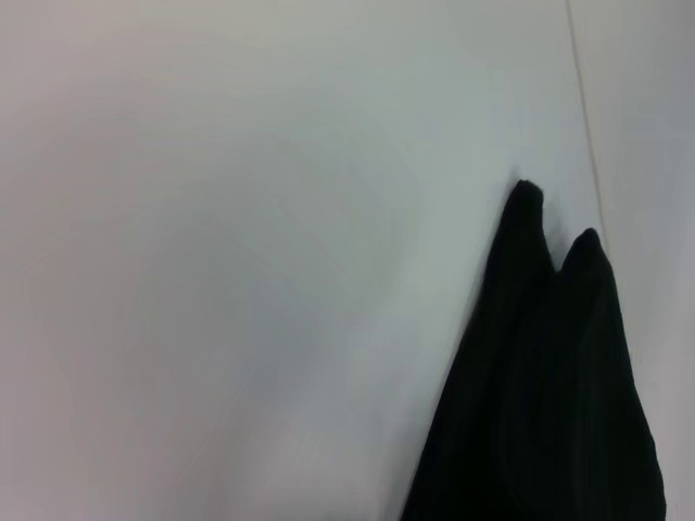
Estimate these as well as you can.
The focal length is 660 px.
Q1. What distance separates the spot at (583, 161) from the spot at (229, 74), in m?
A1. ~0.273 m

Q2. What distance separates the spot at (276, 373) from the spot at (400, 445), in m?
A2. ~0.066 m

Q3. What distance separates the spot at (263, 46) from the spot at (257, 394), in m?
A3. ~0.075 m

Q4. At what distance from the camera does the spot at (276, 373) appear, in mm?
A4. The camera is 149 mm from the spot at (276, 373).

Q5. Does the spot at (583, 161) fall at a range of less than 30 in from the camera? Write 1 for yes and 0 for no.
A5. 1

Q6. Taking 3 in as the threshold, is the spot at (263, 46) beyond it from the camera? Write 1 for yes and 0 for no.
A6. 1

